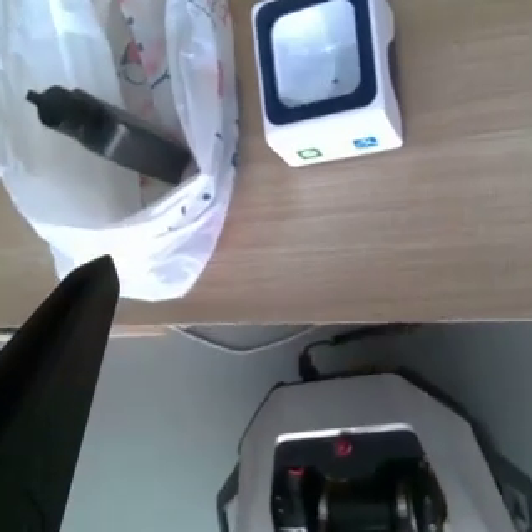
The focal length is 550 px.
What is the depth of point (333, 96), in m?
0.387
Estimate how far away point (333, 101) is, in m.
0.387
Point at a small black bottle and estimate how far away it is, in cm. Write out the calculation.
Location: (117, 136)
Edges: (29, 93), (185, 168)
Apparent size = sqrt((185 - 29)^2 + (168 - 93)^2) = 173 px
Real size: about 14.1 cm
Distance from the camera = focal length * real size / apparent size = 550 * 14.1 / 173 = 44.8 cm
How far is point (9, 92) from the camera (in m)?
0.520
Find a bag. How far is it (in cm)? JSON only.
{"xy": [141, 51], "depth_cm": 51.3}
